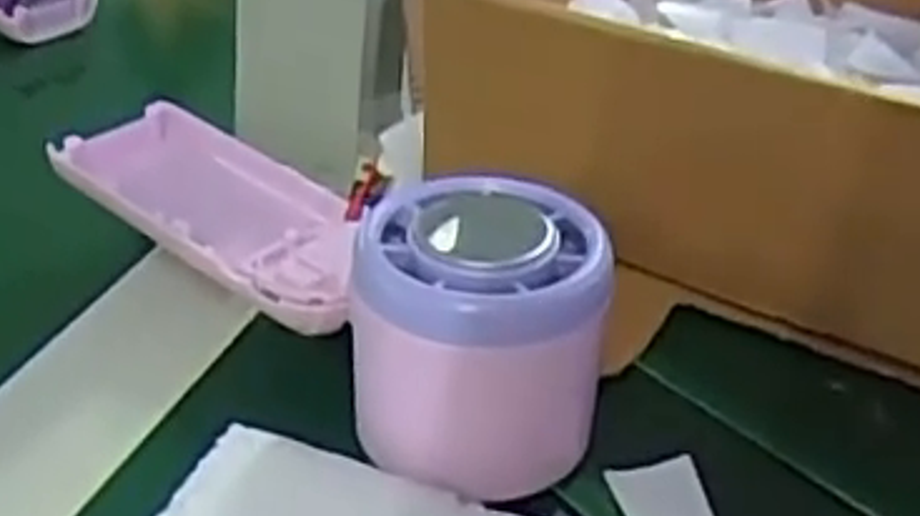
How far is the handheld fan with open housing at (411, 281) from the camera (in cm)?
34.3
